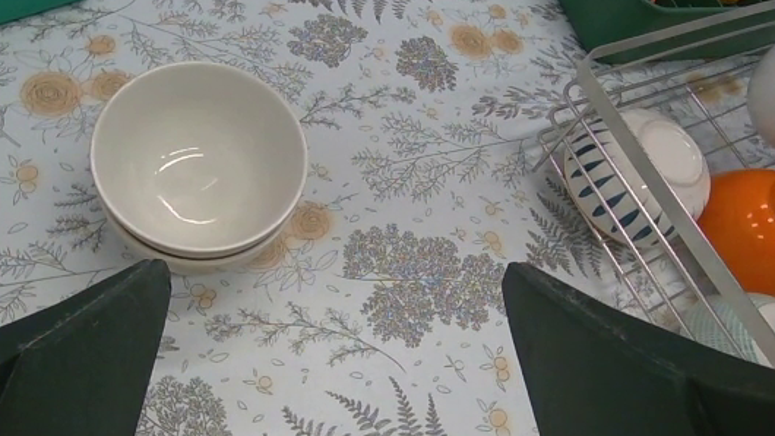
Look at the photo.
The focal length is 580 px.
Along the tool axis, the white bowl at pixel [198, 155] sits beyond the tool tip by 168 millimeters.
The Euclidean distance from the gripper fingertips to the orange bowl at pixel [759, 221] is 410 millimeters.
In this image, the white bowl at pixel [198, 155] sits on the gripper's left.
